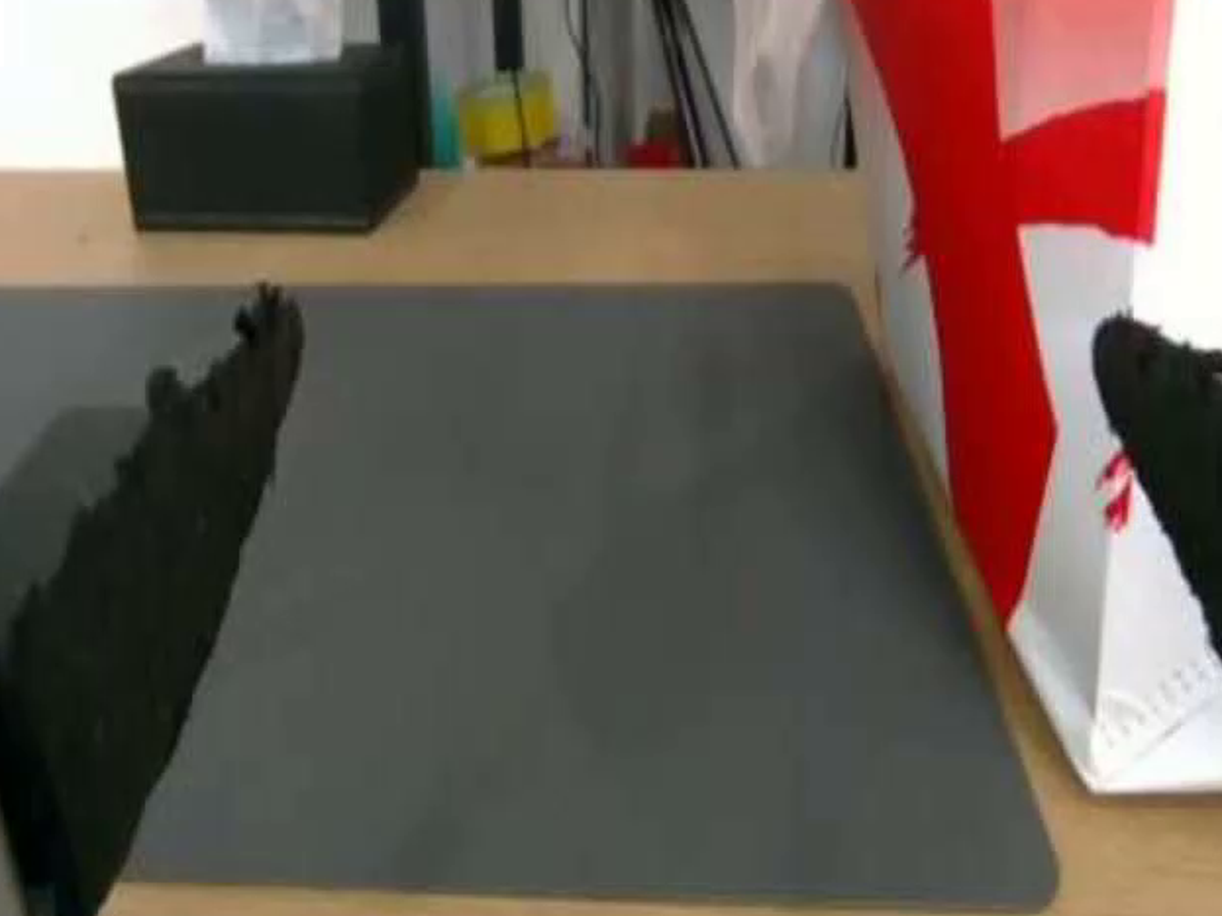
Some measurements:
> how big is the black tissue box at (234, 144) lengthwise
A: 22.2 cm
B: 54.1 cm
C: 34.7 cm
A
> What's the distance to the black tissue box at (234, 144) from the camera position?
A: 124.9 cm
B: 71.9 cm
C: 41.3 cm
B
